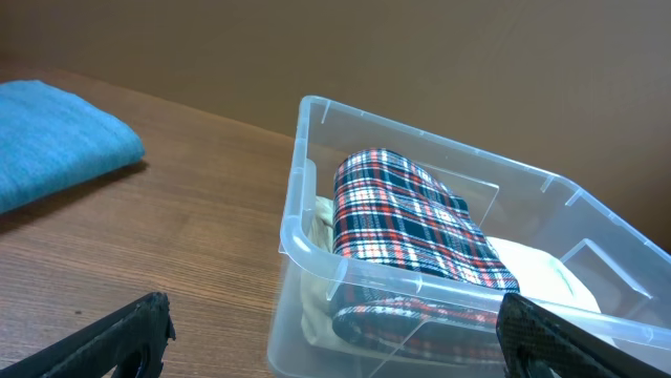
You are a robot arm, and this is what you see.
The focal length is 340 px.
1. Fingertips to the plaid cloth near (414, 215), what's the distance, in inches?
My estimate: 9.0 in.
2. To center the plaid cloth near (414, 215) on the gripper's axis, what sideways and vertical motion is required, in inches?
Shift 2.8 in to the right and 3.4 in down.
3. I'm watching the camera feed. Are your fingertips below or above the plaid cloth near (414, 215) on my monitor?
The fingertips appear below the plaid cloth near (414, 215) in the picture.
